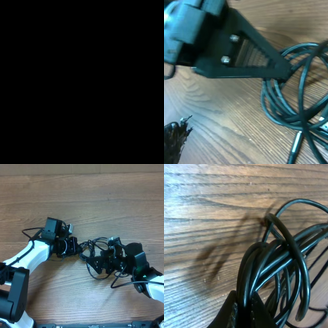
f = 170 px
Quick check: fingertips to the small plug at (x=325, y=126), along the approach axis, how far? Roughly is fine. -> 6 centimeters
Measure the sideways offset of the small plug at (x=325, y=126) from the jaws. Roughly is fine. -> 6 centimeters to the right
